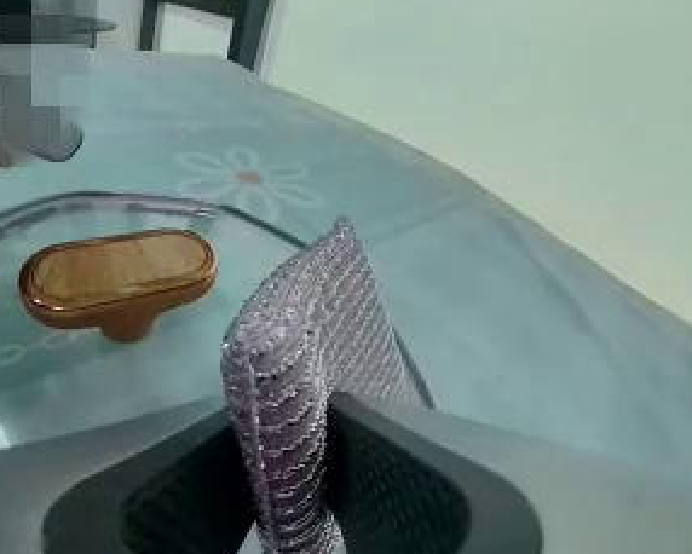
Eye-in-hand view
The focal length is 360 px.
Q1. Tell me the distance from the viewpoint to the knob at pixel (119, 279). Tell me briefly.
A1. The knob at pixel (119, 279) is at a depth of 0.115 m.

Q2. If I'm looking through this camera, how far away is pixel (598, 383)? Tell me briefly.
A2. In this image, the depth of pixel (598, 383) is roughly 0.274 m.

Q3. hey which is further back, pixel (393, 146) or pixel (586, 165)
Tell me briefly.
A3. In this photo, of pixel (393, 146) and pixel (586, 165), the more distant one is pixel (586, 165).

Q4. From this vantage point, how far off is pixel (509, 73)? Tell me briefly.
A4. The z-distance from the camera to pixel (509, 73) is 0.751 m.

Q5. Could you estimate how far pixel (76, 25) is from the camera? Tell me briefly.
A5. Measured from the camera, pixel (76, 25) is 1.035 m away.

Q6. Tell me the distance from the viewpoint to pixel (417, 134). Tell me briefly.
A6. The range from the camera to pixel (417, 134) is 0.951 m.

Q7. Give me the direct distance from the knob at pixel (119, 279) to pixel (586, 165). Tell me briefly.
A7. The segment joining the knob at pixel (119, 279) and pixel (586, 165) has a length of 0.906 m.

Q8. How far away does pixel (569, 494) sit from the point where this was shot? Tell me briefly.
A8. Pixel (569, 494) is at a depth of 0.058 m.

